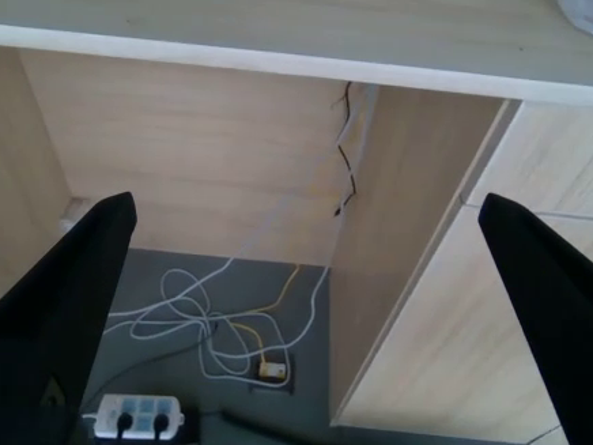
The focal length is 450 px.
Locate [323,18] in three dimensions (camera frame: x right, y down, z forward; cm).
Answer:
(2.3, -18.2, 40.8)

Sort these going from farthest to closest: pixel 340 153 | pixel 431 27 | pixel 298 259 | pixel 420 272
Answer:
pixel 298 259 → pixel 340 153 → pixel 420 272 → pixel 431 27

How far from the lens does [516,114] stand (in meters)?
0.41

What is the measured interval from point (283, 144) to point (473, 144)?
58.8cm

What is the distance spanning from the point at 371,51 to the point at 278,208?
80.7 cm

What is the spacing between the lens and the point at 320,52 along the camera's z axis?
363 millimetres

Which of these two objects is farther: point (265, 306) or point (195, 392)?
point (265, 306)

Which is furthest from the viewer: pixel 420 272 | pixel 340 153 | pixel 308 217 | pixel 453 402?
pixel 308 217

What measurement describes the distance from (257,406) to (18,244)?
65.7cm

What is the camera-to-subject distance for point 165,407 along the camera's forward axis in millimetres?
1003

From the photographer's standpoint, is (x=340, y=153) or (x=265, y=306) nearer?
(x=340, y=153)

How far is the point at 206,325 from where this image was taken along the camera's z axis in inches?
47.06

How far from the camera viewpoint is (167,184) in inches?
43.52

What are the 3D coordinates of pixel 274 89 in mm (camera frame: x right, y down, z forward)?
(-45, -264, 908)

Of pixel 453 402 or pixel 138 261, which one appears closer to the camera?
pixel 453 402

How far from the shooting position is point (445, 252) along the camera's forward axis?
21.58 inches

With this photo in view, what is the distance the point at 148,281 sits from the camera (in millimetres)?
1259

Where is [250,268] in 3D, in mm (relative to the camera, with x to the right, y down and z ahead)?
(-132, 136, 1310)

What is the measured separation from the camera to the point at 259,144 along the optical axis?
1013mm

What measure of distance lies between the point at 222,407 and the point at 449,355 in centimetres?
59.2

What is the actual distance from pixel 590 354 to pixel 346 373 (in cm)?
91.0

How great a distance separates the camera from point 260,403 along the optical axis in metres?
1.11

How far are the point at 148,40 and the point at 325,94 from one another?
0.60 meters
